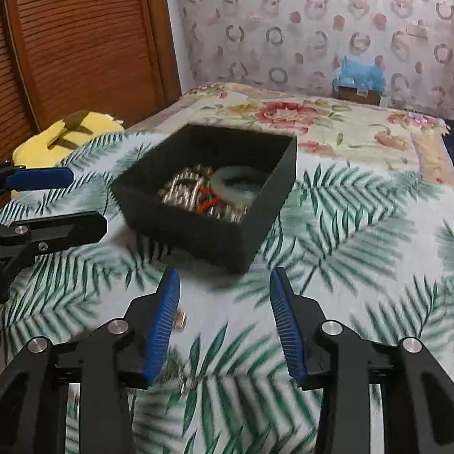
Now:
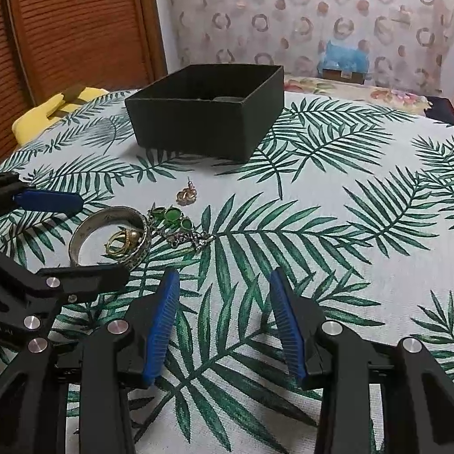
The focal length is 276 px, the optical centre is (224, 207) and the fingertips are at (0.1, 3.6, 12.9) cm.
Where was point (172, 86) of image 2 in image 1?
[168, 156]
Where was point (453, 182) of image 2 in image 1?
out of view
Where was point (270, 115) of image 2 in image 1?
[277, 202]
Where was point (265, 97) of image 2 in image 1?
[270, 191]
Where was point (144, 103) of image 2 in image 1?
[132, 197]
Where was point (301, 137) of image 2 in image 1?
[311, 233]
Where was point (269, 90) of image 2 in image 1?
[277, 181]
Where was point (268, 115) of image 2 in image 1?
[275, 205]
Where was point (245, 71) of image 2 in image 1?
[251, 140]
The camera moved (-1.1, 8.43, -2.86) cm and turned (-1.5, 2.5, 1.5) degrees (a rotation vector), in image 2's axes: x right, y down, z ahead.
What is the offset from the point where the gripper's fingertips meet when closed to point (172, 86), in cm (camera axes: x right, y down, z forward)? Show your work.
Match in image 1: (168, 156)
Lens distortion: too large to triangulate
Depth: about 30.5 cm
Right of the camera: about -6.3 cm
Down from the camera: about -14.4 cm
Offset = (right, down, depth) - fingertips = (-6.3, -14.4, 30.5) - (0.1, 3.6, 12.9) = (-6.4, -18.0, 17.6) cm
Between the fingers? no
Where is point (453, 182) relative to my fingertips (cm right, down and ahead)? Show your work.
Match in image 1: out of view, so can't triangulate
Depth: about 18.9 cm
Right of the camera: about 21.1 cm
Down from the camera: about -2.3 cm
Offset = (right, down, depth) - fingertips = (21.1, -2.3, 18.9) - (0.1, 3.6, 12.9) = (21.0, -5.9, 6.0) cm
Between the fingers? no
